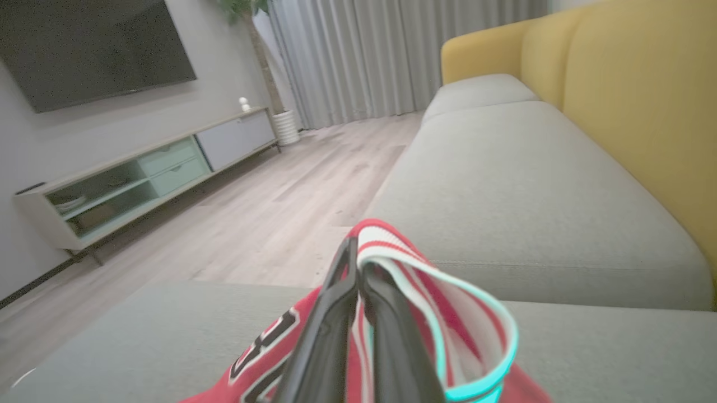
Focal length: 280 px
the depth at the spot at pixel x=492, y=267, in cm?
43 centimetres

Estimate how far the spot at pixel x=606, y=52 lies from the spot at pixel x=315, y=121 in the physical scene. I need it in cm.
345 centimetres

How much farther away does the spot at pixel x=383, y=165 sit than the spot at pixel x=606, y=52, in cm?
118 centimetres

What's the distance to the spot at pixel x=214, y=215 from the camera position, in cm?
185 centimetres

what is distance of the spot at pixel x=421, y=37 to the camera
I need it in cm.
292 centimetres

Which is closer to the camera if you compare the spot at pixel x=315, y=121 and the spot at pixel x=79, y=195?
the spot at pixel x=79, y=195

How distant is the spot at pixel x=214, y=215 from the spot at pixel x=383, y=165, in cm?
119 centimetres

